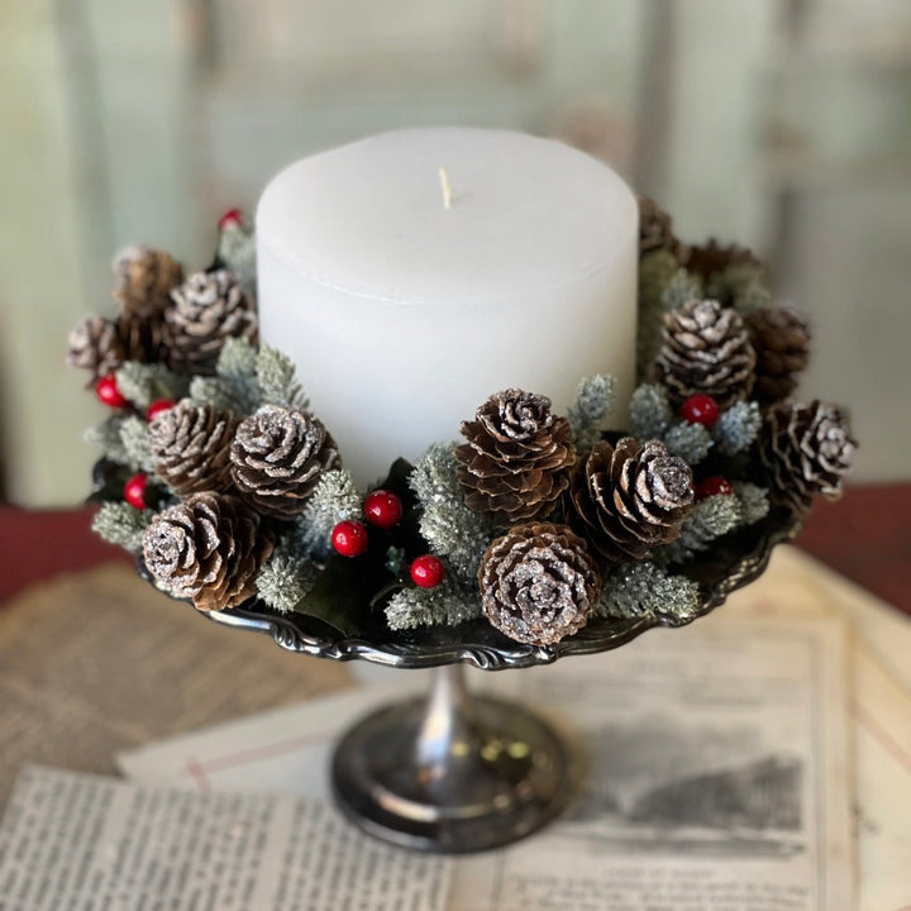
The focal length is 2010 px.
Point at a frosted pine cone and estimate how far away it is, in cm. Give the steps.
Position in the image: (515, 457)
Opposite edges: (502, 524), (526, 392)
Apparent size = √((526 - 502)² + (524 - 392)²) = 134 px
Physical size ≈ 3.7 cm
Distance from the camera = focal length · physical size / apparent size = 2010 · 3.7 / 134 = 55.5 cm
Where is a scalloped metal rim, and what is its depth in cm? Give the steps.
Position in the image: (495, 643)
Opposite edges: (211, 618), (799, 526)
Apparent size = √((799 - 211)² + (618 - 526)²) = 595 px
Physical size ≈ 16.7 cm
Distance from the camera = focal length · physical size / apparent size = 2010 · 16.7 / 595 = 56.4 cm
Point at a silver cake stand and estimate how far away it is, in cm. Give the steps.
Position in the image: (471, 737)
Opposite edges: (334, 782), (795, 529)
Apparent size = √((795 - 334)² + (782 - 529)²) = 526 px
Physical size ≈ 18.0 cm
Distance from the camera = focal length · physical size / apparent size = 2010 · 18.0 / 526 = 68.8 cm
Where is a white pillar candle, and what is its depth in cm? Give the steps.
Position in the image: (443, 280)
Opposite edges: (261, 314), (637, 246)
Apparent size = √((637 - 261)² + (314 - 246)²) = 382 px
Physical size ≈ 11.3 cm
Distance from the camera = focal length · physical size / apparent size = 2010 · 11.3 / 382 = 59.5 cm
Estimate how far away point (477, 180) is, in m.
0.620
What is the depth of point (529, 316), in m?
0.584
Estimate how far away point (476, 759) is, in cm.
70.2
